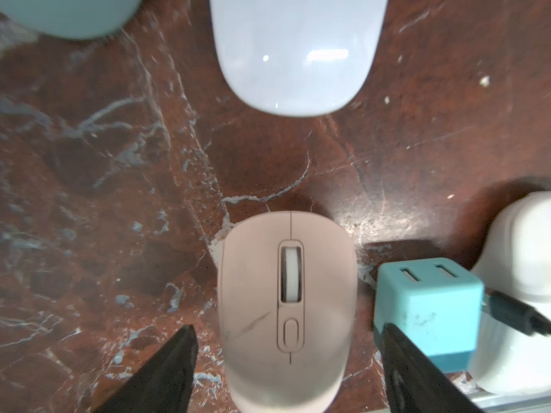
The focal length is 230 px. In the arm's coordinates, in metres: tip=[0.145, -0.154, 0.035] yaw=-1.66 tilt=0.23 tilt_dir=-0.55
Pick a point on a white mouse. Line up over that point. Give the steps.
White mouse: pixel (546, 285)
Going straight down, the gripper lands at: (288, 336)
Error right in the image ~ 0.112 m
Error up in the image ~ 0.014 m
Image right, in the arm's axes = (cos(yaw), sin(yaw)) = (cos(-1.66), sin(-1.66)) = (-0.089, -0.996)
Image up, in the arm's axes = (-sin(yaw), cos(yaw)) = (0.996, -0.089)
Move = error right * image right + error up * image up = 0.112 * (-0.089, -0.996) + 0.014 * (0.996, -0.089) = (0.004, -0.113) m
New position = tip + move = (0.145, -0.154) + (0.004, -0.113) = (0.149, -0.267) m
Length of the move = sqrt(0.004**2 + (-0.113)**2) = 0.113 m
Lined up to begin with (within 0.02 m)? 0.113 >= 0.02, so no
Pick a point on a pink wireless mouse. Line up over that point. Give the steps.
Pink wireless mouse: pixel (286, 303)
Going straight down, the gripper lands at: (288, 336)
Error right in the image ~ -0.002 m
Error up in the image ~ 0.017 m
Image right, in the arm's axes = (cos(yaw), sin(yaw)) = (cos(-1.66), sin(-1.66)) = (-0.089, -0.996)
Image up, in the arm's axes = (-sin(yaw), cos(yaw)) = (0.996, -0.089)
Move = error right * image right + error up * image up = -0.002 * (-0.089, -0.996) + 0.017 * (0.996, -0.089) = (0.017, 0.000) m
New position = tip + move = (0.145, -0.154) + (0.017, 0.000) = (0.162, -0.154) m
Length of the move = sqrt(0.017**2 + 0.000**2) = 0.017 m
Lined up to begin with (within 0.02 m)? 0.017 < 0.02, so yes
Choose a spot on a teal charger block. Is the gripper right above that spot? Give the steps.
Teal charger block: pixel (425, 303)
Going straight down, the gripper lands at: (288, 336)
Error right in the image ~ 0.059 m
Error up in the image ~ 0.008 m
Image right, in the arm's axes = (cos(yaw), sin(yaw)) = (cos(-1.66), sin(-1.66)) = (-0.089, -0.996)
Image up, in the arm's axes = (-sin(yaw), cos(yaw)) = (0.996, -0.089)
Move = error right * image right + error up * image up = 0.059 * (-0.089, -0.996) + 0.008 * (0.996, -0.089) = (0.003, -0.059) m
New position = tip + move = (0.145, -0.154) + (0.003, -0.059) = (0.148, -0.213) m
Length of the move = sqrt(0.003**2 + (-0.059)**2) = 0.059 m
Lined up (within 0.02 m)? 0.059 >= 0.02, so no
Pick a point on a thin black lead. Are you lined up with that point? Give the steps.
Thin black lead: pixel (518, 316)
Going straight down, the gripper lands at: (288, 336)
Error right in the image ~ 0.095 m
Error up in the image ~ 0.005 m
Image right, in the arm's axes = (cos(yaw), sin(yaw)) = (cos(-1.66), sin(-1.66)) = (-0.089, -0.996)
Image up, in the arm's axes = (-sin(yaw), cos(yaw)) = (0.996, -0.089)
Move = error right * image right + error up * image up = 0.095 * (-0.089, -0.996) + 0.005 * (0.996, -0.089) = (-0.003, -0.095) m
New position = tip + move = (0.145, -0.154) + (-0.003, -0.095) = (0.142, -0.249) m
Length of the move = sqrt((-0.003)**2 + (-0.095)**2) = 0.095 m
Lined up (within 0.02 m)? 0.095 >= 0.02, so no
